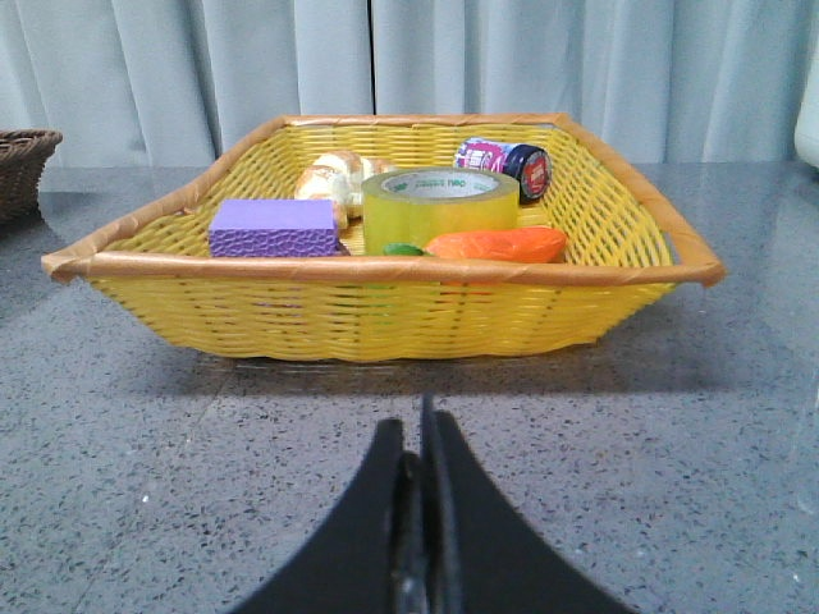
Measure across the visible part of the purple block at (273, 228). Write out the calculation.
Actual size ≈ 6.0 cm
Opposite edges: (210, 228), (337, 228)
Apparent size = 337 - 210 = 127 px
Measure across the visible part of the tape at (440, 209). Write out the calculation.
Actual size ≈ 10.5 cm
Opposite edges: (363, 216), (518, 189)
Apparent size = √((518 - 363)² + (216 - 189)²) = 157 px
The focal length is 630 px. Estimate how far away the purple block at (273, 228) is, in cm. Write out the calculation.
Distance from the camera = focal length · actual size / apparent size = 630 · 6.0 / 127 = 29.8 cm
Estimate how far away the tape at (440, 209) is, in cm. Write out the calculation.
Distance from the camera = focal length · actual size / apparent size = 630 · 10.5 / 157 = 42.1 cm
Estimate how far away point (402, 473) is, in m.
0.091
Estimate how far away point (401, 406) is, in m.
0.292
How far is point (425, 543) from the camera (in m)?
0.101
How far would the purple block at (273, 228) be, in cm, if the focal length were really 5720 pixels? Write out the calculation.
Distance from the camera = focal length · actual size / apparent size = 5720 · 6.0 / 127 = 270.2 cm
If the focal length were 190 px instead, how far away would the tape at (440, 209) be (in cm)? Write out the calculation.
Distance from the camera = focal length · actual size / apparent size = 190 · 10.5 / 157 = 12.7 cm
